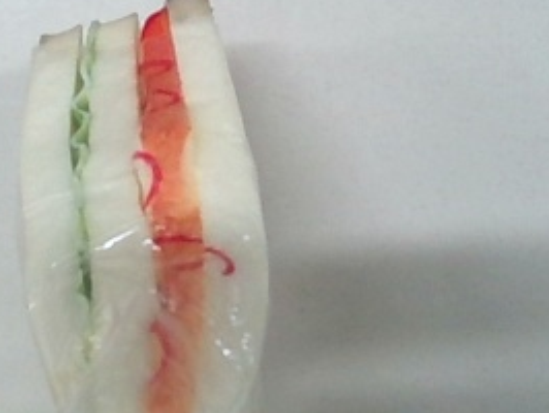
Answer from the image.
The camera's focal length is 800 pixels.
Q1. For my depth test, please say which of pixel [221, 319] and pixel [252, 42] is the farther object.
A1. pixel [252, 42]

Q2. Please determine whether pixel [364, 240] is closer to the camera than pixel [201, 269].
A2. No

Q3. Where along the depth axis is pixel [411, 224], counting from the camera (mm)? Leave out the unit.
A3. 268

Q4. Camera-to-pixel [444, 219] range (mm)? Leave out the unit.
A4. 268

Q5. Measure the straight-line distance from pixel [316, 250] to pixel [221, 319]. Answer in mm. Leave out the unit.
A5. 127

